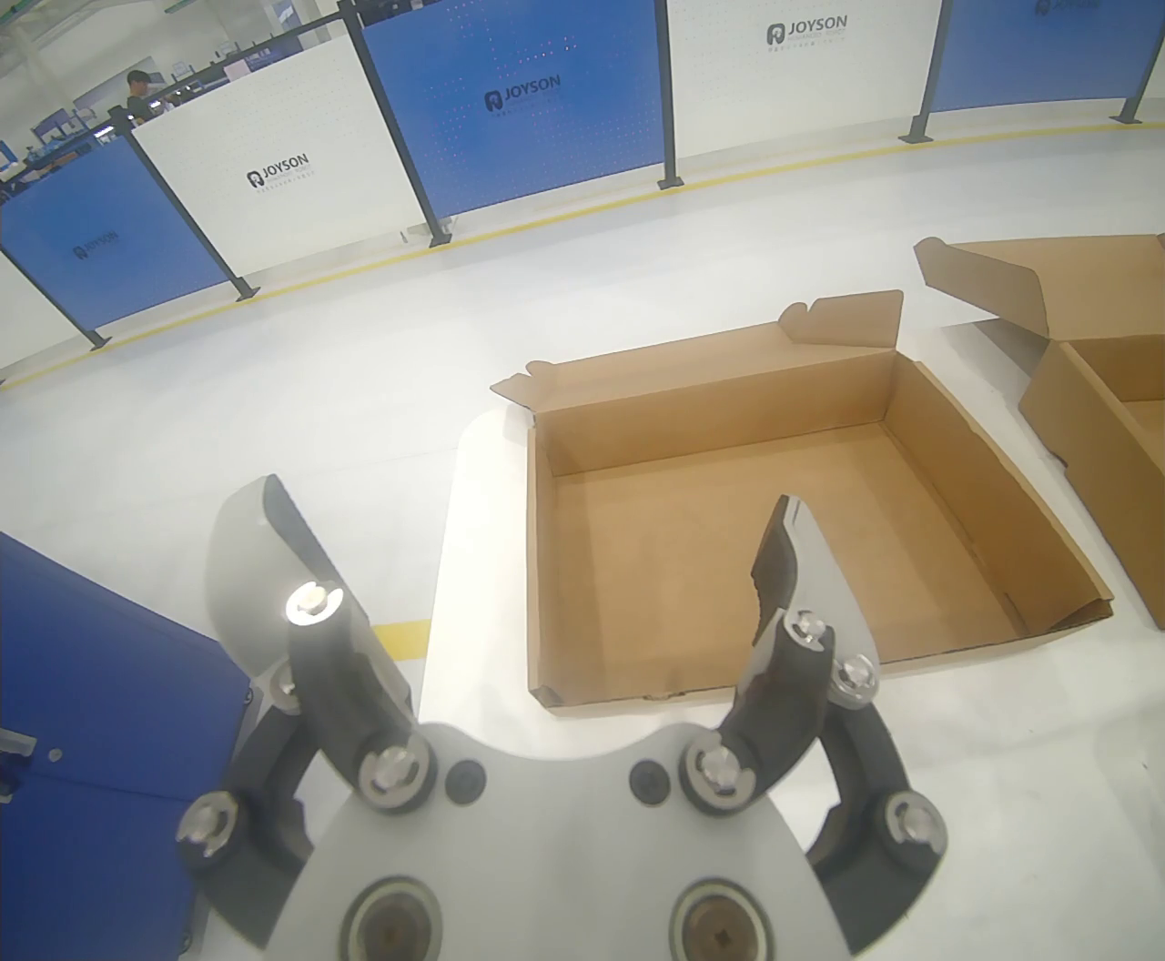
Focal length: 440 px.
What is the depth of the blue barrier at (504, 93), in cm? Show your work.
True size ≈ 143.9 cm
Edges: (398, 120), (658, 55)
Apparent size = sqrt((658 - 398)^2 + (120 - 55)^2) = 268 px
Depth = focal length * true size / apparent size = 440 * 143.9 / 268 = 236.3 cm
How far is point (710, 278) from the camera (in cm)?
192.3
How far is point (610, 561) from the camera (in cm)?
35.1
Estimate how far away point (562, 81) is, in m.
2.223
